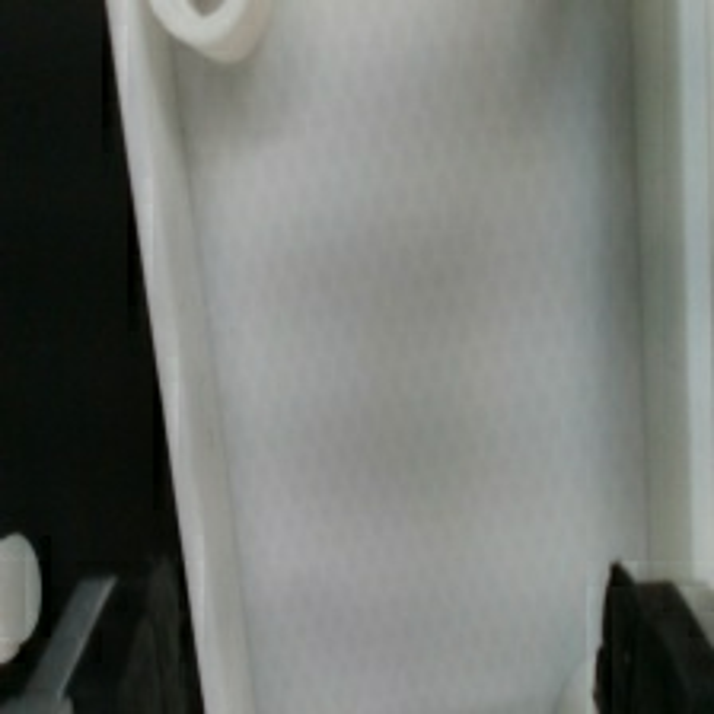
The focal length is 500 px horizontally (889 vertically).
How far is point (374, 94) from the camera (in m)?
0.158
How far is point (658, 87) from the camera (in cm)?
14.2
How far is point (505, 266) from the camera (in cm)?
16.3
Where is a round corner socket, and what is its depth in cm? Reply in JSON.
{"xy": [227, 33], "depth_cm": 13.7}
